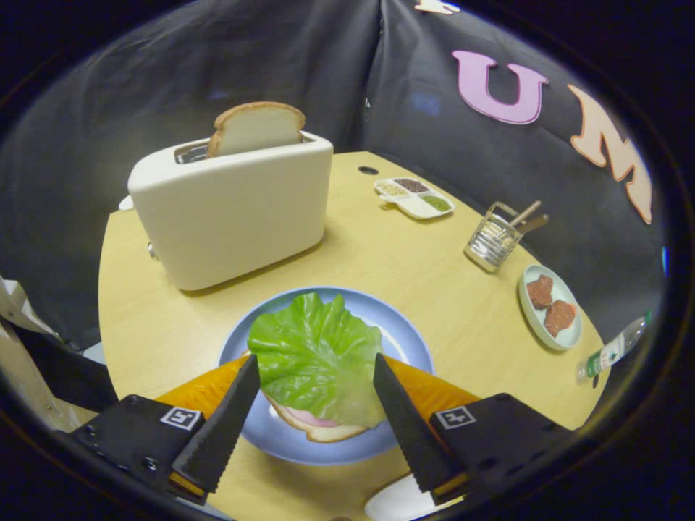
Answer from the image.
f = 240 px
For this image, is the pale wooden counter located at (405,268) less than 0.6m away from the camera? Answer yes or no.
Yes.
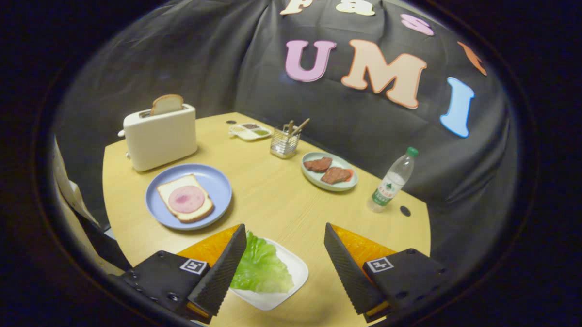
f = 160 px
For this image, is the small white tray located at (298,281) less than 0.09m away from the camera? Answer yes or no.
No.
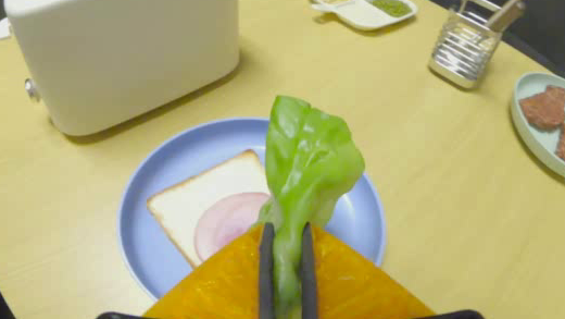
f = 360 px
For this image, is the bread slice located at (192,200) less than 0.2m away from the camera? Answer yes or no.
No.
